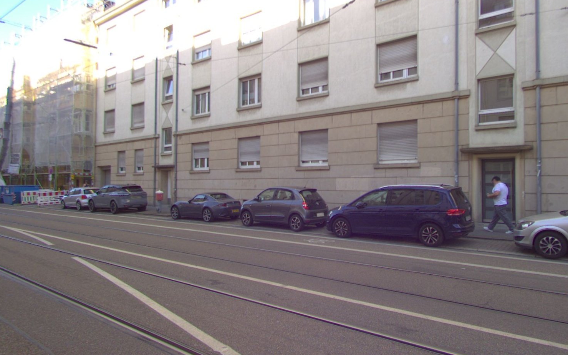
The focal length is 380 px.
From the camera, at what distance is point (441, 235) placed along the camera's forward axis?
10014 millimetres

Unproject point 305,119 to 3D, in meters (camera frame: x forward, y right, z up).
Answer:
(17.96, 1.00, 2.64)

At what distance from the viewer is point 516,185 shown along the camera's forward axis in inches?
499

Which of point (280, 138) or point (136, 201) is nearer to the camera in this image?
point (280, 138)

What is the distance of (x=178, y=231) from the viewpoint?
1302cm

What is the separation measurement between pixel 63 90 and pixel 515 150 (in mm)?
32362

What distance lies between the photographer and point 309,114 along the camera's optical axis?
17645 millimetres

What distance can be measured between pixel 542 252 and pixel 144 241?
9999 millimetres

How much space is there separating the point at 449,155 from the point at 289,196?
597 cm

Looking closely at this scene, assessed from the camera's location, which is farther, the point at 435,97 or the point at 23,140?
the point at 23,140

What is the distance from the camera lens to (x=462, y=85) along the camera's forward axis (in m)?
13.4

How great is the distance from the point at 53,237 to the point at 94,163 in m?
22.6

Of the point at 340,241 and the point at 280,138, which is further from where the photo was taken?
the point at 280,138

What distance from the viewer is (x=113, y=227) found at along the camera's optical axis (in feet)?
46.4

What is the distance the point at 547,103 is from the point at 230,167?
14753 mm

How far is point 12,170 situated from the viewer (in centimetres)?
3880

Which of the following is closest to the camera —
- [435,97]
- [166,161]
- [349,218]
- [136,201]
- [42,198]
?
[349,218]

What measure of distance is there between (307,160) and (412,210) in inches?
321

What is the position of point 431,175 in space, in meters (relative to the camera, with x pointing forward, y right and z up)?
(14.09, 5.47, 0.10)

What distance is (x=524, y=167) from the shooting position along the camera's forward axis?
39.9 feet

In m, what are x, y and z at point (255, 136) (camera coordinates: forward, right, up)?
(20.06, -1.45, 2.06)

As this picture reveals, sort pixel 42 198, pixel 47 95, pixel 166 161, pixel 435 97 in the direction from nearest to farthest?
pixel 435 97
pixel 166 161
pixel 42 198
pixel 47 95

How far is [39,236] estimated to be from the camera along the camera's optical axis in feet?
37.8
